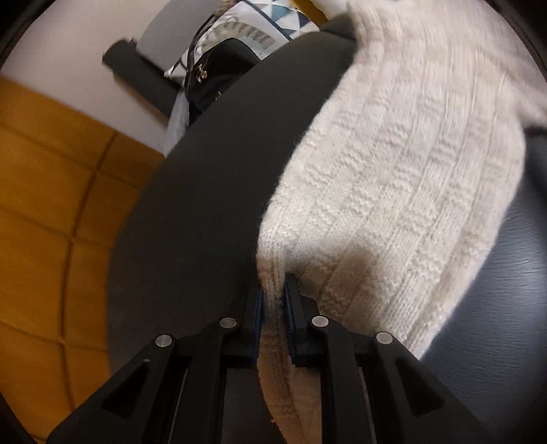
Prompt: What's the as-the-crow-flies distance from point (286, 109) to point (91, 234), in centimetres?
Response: 82.9 centimetres

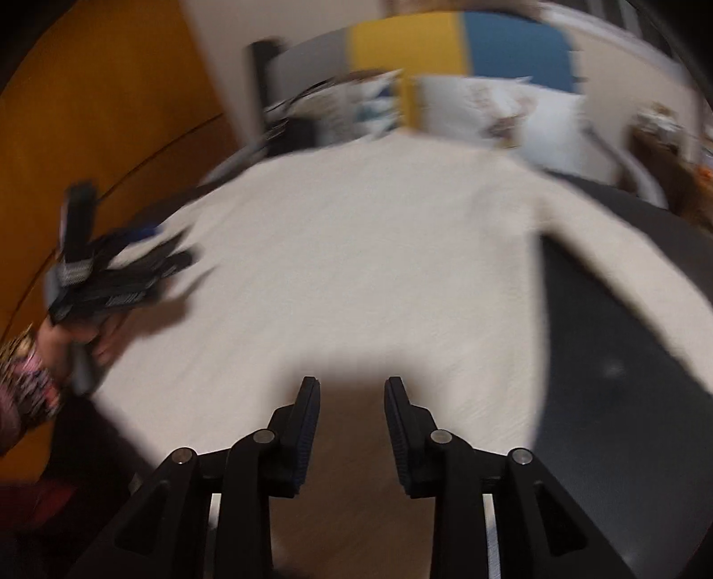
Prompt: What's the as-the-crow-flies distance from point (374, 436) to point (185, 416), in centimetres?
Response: 13.4 centimetres

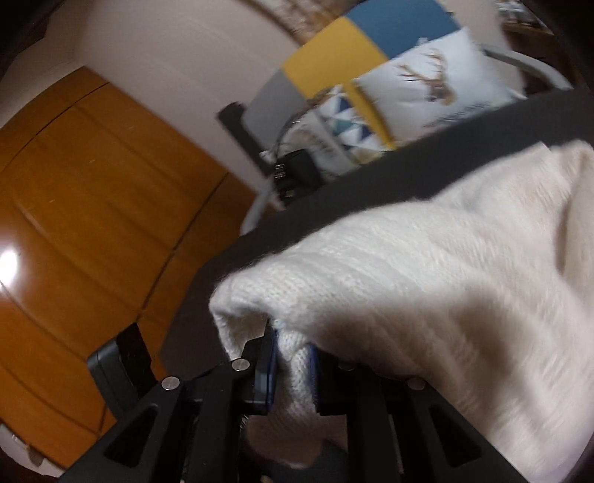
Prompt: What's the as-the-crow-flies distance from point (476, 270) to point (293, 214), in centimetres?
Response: 48.9 centimetres

